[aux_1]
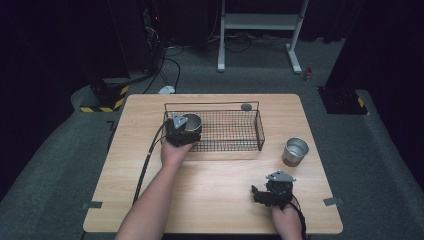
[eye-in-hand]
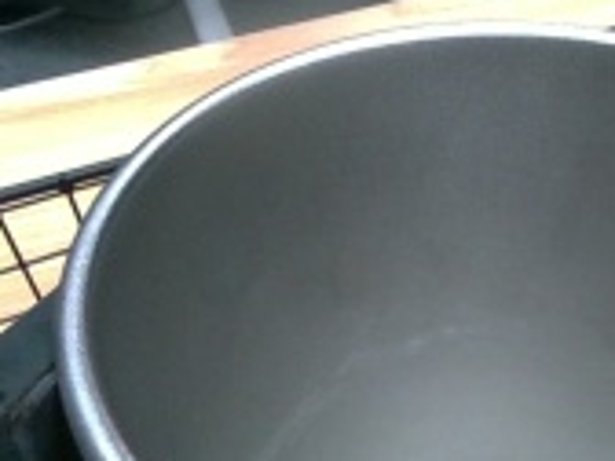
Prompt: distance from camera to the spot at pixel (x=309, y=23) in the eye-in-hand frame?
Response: ~1.1 feet.

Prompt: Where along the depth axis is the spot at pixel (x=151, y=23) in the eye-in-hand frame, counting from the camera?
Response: ~5.5 feet.

